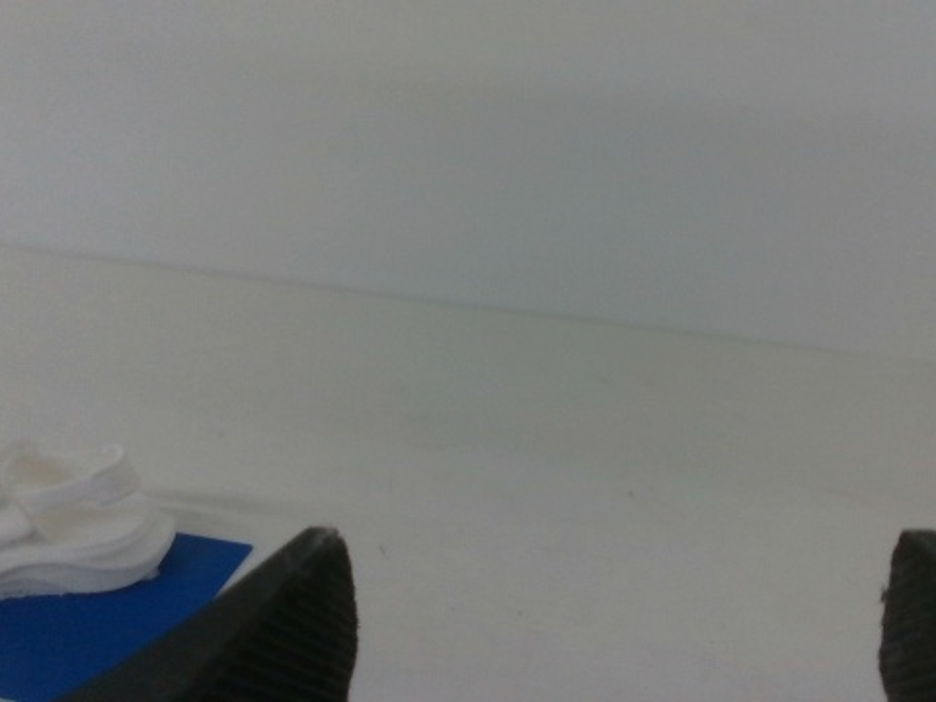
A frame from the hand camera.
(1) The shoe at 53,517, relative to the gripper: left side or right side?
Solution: Left
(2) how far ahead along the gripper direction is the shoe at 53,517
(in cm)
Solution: ~22.2 centimeters
